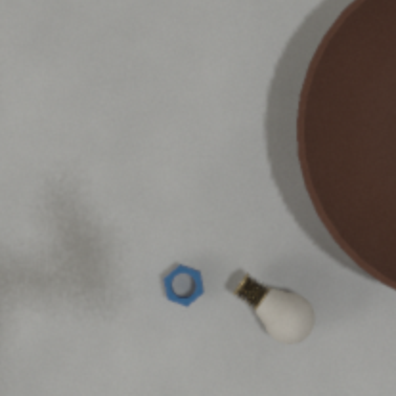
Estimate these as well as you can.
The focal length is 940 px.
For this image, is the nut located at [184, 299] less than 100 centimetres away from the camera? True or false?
true
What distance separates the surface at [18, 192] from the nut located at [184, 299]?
~8.9 centimetres
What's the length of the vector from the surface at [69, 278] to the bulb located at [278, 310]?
~9.5 centimetres
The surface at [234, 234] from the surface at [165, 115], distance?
~6.1 centimetres
